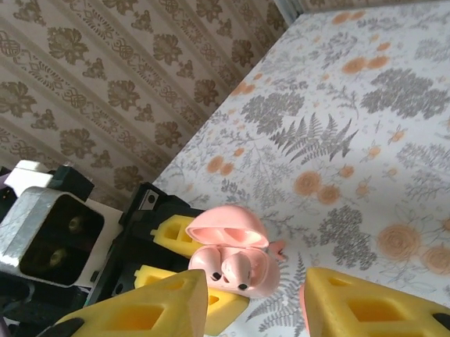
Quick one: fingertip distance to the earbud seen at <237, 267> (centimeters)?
4.9 cm in a straight line.

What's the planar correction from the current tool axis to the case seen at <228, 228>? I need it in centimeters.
The alignment correction needed for the case seen at <228, 228> in the tool frame is 1.3 cm to the left and 2.3 cm down.

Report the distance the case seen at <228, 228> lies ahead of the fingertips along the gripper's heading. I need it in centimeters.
5.7 cm ahead.

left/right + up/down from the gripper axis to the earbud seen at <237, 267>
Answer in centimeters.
It's 0.8 cm to the left and 3.0 cm down.

